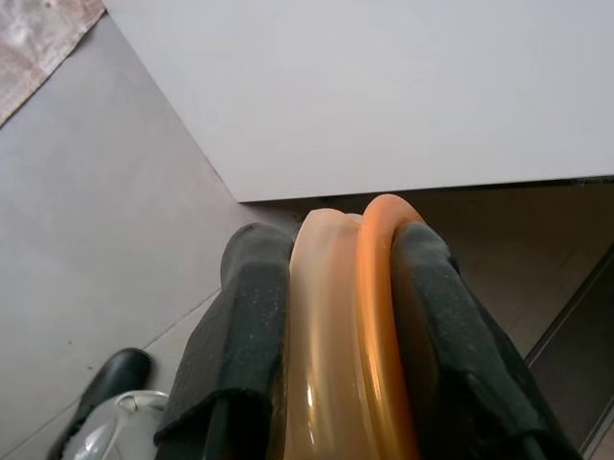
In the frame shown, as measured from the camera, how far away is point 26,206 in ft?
1.820

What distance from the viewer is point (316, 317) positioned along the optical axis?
0.074 metres

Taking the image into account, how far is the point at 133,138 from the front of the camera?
23.81 inches

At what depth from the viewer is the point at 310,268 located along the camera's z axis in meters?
0.082

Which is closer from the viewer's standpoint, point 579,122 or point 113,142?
point 579,122

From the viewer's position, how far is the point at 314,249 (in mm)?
87

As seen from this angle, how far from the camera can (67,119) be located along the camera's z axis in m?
0.569

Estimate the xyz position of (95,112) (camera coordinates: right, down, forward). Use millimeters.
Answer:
(-315, -176, 582)

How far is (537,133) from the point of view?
0.182m

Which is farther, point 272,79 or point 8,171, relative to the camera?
point 8,171

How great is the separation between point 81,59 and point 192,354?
2.145ft

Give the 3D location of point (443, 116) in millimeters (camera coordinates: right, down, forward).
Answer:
(78, -64, 220)

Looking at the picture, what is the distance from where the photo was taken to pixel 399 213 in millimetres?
103

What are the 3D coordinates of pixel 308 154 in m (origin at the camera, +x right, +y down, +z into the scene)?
(0.002, -0.071, 0.369)

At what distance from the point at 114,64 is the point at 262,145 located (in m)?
0.322

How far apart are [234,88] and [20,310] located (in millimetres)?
452

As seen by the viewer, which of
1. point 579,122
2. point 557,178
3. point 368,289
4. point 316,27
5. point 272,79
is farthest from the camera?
point 272,79

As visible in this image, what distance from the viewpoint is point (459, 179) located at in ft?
0.787

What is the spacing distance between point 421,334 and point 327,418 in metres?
0.022

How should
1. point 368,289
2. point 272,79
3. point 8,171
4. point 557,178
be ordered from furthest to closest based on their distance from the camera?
point 8,171
point 272,79
point 557,178
point 368,289

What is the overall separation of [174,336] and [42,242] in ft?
0.791

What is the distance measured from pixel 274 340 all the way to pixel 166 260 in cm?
61.3

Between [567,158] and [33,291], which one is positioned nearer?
[567,158]
